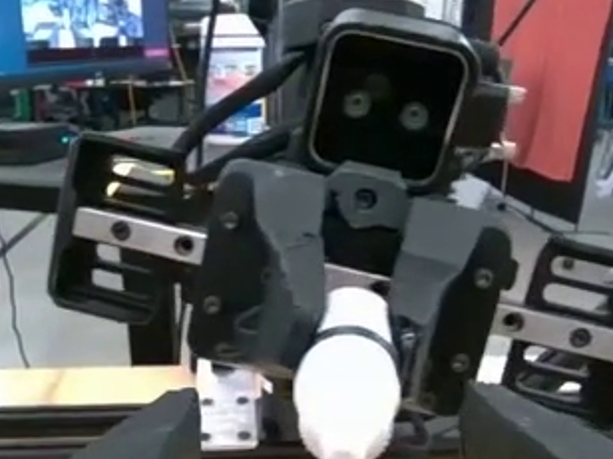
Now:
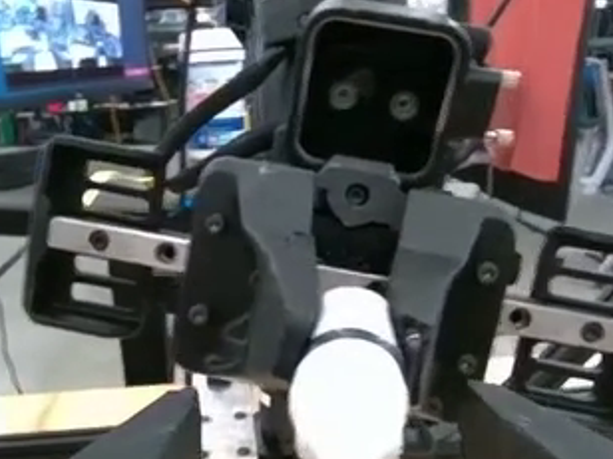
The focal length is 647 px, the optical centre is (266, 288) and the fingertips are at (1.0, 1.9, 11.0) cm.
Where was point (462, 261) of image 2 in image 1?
[460, 267]
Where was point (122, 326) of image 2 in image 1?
[137, 313]
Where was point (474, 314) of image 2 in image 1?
[469, 317]
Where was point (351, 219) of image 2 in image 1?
[358, 222]
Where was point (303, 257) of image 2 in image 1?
[312, 257]
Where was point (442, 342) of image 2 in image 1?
[437, 342]
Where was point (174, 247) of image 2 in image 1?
[191, 240]
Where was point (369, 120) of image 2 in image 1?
[380, 128]
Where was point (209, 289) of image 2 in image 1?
[223, 282]
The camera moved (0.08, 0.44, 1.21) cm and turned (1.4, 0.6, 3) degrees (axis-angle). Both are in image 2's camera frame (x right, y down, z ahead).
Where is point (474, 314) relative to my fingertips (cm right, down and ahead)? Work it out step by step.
Match in image 1: (469, 317)
Lens distortion: small
Corrected for the turn = (469, 317) rotated by (-1.4, -0.6, -3) degrees = (463, 322)
Parallax in x = 463 - 474 = -11 px
Pixels from centre = 463 - 266 = 197 px
Depth = (focal length * move right - pixels from centre * move ahead) / parallax = (647 * 0.08 - 197 * 1.21) / (-11) = (51.76 - 238.37) / (-11) = -186.61 / (-11) = 17.0 cm
Right of the camera = (x - centre x) * depth / focal length = (474 - 266) * 17.0 / 647 = 5.5 cm
Down from the camera = (y - centre y) * depth / focal length = (314 - 288) * 17.0 / 647 = 0.7 cm
Offset = (right, down, depth) - fingertips = (5.5, 0.7, 17.0) - (1.0, 1.9, 11.0) = (4.5, -1.2, 6.0) cm
Between the fingers? no
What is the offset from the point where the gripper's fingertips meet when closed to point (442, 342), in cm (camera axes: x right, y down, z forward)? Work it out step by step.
Match in image 1: (437, 342)
Lens distortion: small
Corrected for the turn = (437, 342) rotated by (-1.4, -0.6, -3) degrees = (433, 349)
Parallax in x = 433 - 442 = -9 px, too small to triangulate
Depth ~ 16.9 cm
Right of the camera = (x - centre x) * depth / focal length = (442 - 266) * 16.9 / 647 = 4.6 cm
Down from the camera = (y - centre y) * depth / focal length = (342 - 288) * 16.9 / 647 = 1.4 cm
Offset = (right, down, depth) - fingertips = (4.6, 1.4, 16.9) - (1.0, 1.9, 11.0) = (3.6, -0.5, 5.9) cm
Between the fingers? no
